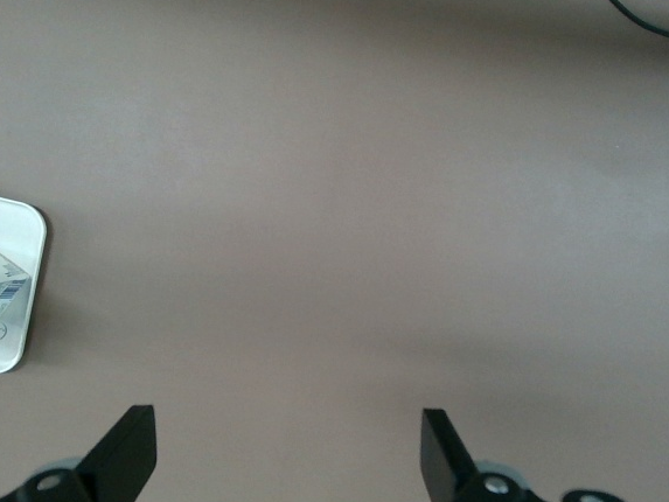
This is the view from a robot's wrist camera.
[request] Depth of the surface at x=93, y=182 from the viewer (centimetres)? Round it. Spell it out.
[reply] fifty-five centimetres
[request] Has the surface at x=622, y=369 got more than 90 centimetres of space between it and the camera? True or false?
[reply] false
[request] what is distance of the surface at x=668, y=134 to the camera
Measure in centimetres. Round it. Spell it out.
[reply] fifty-eight centimetres
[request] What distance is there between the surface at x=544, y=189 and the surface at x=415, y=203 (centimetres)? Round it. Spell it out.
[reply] seventeen centimetres
